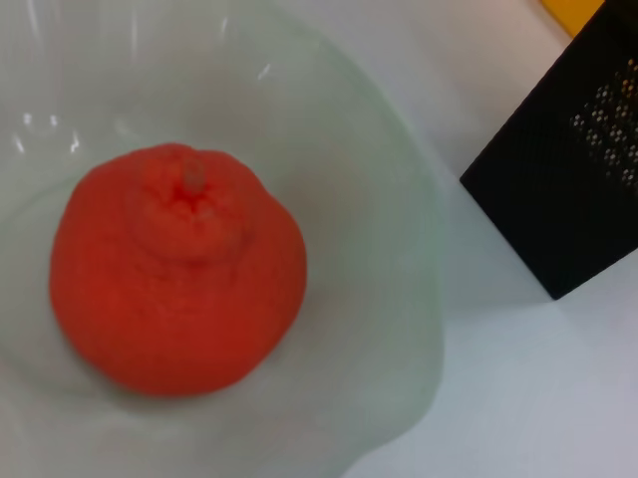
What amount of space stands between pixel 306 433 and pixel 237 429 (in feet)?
0.08

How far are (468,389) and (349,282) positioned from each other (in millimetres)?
63

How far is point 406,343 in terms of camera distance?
0.24 metres

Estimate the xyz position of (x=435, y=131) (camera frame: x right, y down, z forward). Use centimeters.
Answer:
(6.1, -5.4, 30.1)

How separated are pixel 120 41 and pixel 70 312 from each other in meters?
0.13

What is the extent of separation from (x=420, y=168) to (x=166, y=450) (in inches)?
6.56

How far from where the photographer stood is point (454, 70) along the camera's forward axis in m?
0.32

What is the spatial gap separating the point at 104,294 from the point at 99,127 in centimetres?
9.7

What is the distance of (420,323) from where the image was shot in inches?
9.75

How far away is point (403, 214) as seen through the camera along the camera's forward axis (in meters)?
0.27

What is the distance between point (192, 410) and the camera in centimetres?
21.2

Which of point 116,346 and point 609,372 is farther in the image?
point 609,372

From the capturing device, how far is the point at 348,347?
0.23m

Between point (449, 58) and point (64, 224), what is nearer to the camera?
point (64, 224)

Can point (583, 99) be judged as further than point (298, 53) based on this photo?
No

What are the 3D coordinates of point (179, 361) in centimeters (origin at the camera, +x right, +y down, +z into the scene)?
(-4.1, 3.7, 18.9)

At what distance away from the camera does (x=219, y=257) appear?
185 millimetres

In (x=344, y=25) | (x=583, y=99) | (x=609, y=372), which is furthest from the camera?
(x=344, y=25)

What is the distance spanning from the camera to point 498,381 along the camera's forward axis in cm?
24.6

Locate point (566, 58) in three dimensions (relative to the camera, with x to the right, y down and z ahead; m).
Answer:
(0.089, -0.064, 0.215)

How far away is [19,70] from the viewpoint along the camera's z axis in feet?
0.80

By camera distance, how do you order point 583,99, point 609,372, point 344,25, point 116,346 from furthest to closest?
point 344,25 → point 609,372 → point 583,99 → point 116,346

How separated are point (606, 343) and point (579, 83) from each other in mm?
119
